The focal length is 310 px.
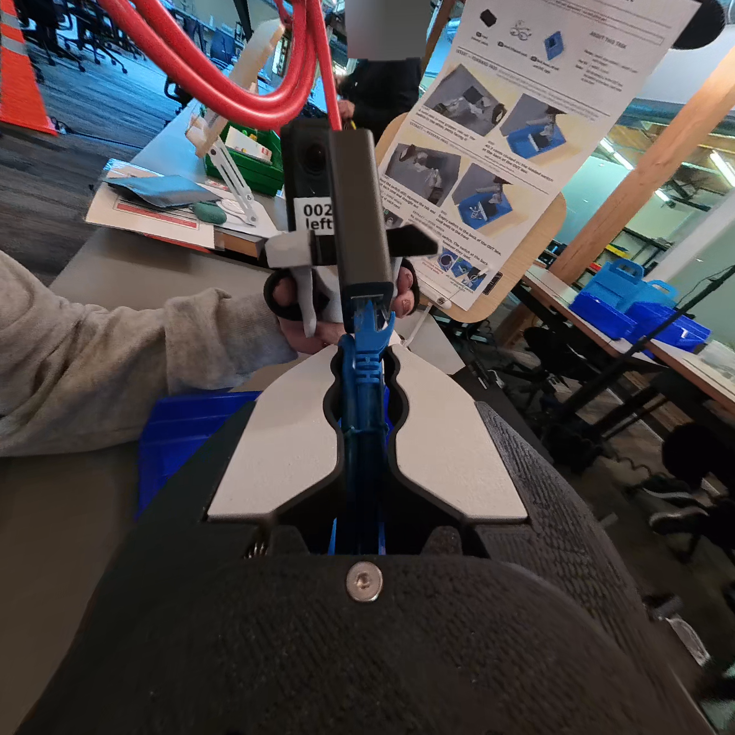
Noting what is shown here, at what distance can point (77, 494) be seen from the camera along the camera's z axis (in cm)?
26.7

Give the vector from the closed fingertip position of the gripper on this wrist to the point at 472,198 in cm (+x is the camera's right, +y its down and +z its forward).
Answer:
(17.0, -26.4, 35.2)

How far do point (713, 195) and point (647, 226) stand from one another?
58.5cm

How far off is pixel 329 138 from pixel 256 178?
3.057 feet

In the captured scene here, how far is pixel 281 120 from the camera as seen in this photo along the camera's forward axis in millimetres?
111

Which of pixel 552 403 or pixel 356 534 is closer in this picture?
pixel 356 534

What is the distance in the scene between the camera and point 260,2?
4.390m

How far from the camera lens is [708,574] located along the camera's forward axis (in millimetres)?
1741

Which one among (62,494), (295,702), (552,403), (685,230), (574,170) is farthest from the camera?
(685,230)

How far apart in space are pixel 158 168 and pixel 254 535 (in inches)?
37.00

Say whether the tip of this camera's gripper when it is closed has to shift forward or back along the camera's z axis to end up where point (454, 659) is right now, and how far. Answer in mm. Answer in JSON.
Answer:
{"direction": "back", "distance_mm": 103}

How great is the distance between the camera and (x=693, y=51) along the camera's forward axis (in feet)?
8.980

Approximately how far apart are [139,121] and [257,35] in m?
4.116

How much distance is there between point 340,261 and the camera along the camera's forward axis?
0.334ft

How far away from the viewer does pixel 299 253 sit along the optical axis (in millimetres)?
133

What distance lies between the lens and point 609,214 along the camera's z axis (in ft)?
7.544

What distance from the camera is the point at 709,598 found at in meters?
1.596

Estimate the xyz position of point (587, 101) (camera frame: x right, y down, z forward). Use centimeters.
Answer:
(30.9, -37.3, 43.3)

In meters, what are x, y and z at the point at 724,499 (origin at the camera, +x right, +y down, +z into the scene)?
(1.775, 0.655, 1.531)

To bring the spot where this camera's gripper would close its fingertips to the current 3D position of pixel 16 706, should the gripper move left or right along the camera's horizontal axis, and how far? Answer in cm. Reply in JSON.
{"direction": "left", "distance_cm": 20.8}

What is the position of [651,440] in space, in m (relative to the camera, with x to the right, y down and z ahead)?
(2.618, 0.676, 2.844)

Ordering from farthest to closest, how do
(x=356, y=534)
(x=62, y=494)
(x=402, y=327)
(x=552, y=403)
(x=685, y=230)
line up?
1. (x=685, y=230)
2. (x=552, y=403)
3. (x=402, y=327)
4. (x=62, y=494)
5. (x=356, y=534)

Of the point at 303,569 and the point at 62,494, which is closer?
the point at 303,569

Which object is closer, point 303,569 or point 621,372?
point 303,569

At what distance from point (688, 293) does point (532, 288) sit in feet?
7.561

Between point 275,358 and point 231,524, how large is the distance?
0.261 metres

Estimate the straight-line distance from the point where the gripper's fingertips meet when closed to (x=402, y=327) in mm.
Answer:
629
